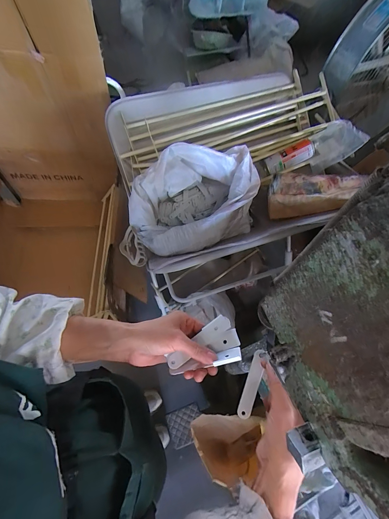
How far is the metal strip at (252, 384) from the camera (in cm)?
34.1
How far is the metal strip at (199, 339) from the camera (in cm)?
34.5
